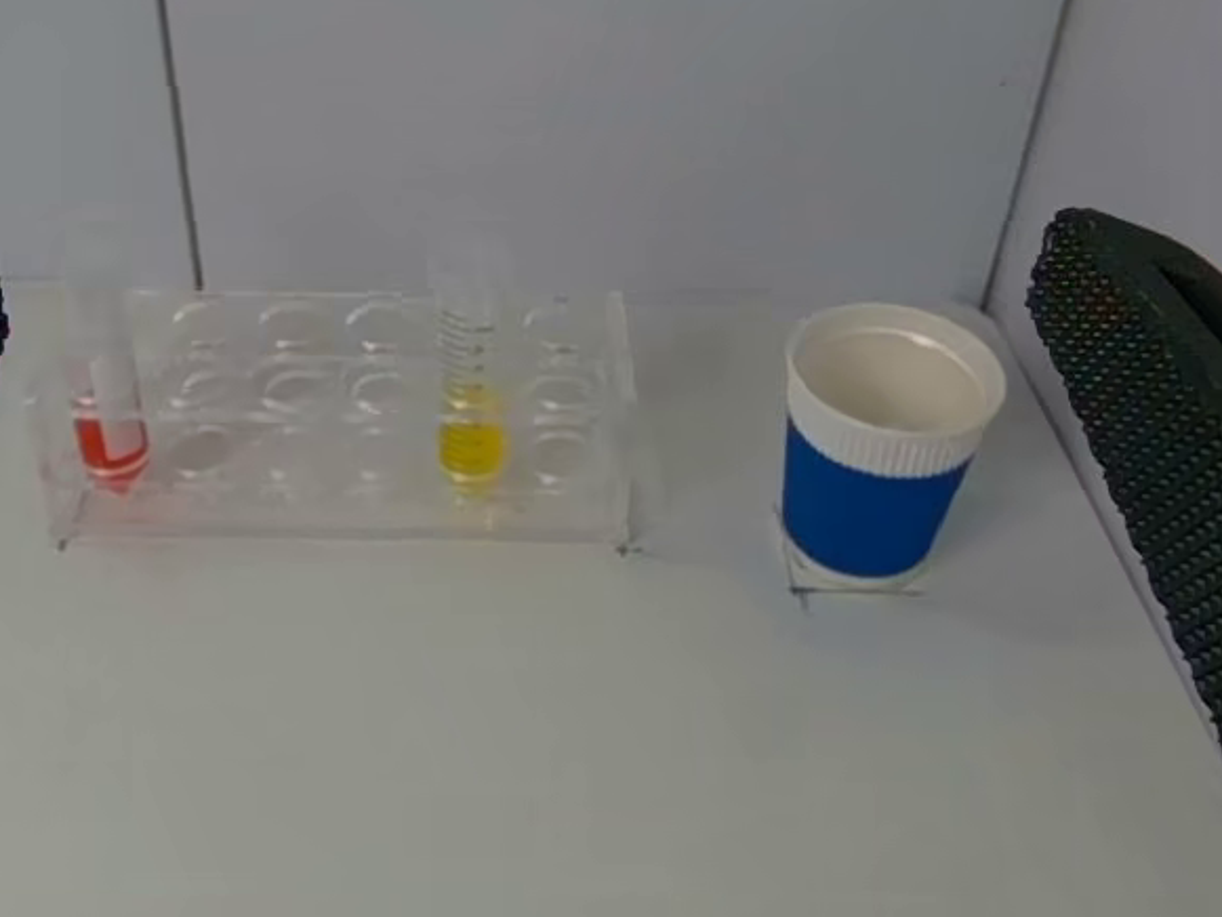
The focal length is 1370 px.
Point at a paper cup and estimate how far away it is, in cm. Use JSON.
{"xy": [892, 371], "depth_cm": 51.0}
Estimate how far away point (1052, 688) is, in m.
0.492
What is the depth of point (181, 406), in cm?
59.1
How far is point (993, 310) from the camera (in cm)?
67.3
